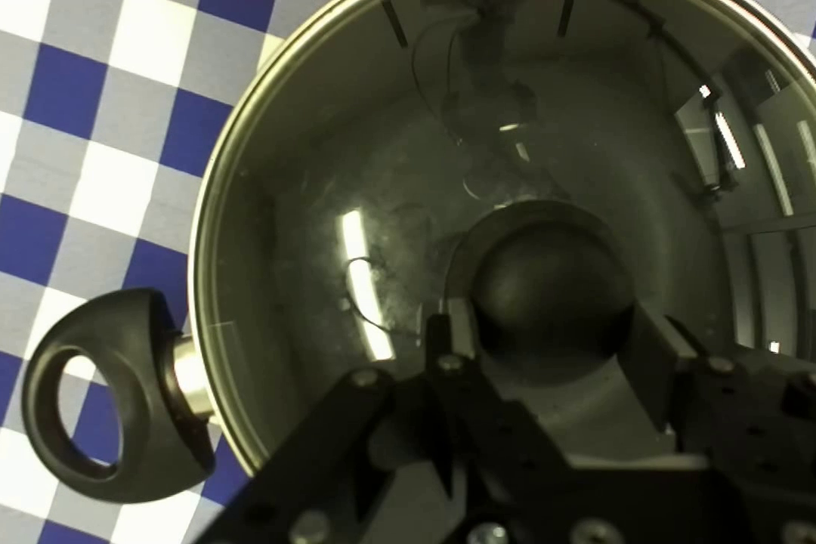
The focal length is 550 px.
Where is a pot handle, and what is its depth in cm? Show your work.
Location: (120, 331)
Edge pixels: (81, 305), (136, 501)
Size in pixels = sqrt((136 - 81)**2 + (501 - 305)**2) = 204 px
Physical size ~ 8.2 cm
Depth = focal length * physical size / size in pixels = 550 * 8.2 / 204 = 22.1 cm
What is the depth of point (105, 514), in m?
0.34
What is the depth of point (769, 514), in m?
0.08
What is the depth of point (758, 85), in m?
0.20
